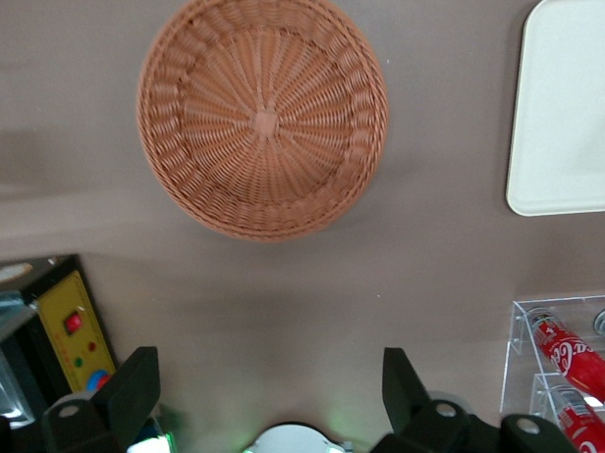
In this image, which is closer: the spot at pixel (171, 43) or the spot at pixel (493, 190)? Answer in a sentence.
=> I'd say the spot at pixel (171, 43).
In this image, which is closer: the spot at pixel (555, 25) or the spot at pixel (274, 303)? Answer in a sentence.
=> I'd say the spot at pixel (555, 25).
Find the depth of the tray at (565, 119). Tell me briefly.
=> Roughly 48.3 centimeters.
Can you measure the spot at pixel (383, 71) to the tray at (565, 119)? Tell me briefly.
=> Roughly 24.1 centimeters.
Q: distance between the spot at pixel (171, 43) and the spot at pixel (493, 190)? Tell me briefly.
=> Approximately 44.6 centimeters.
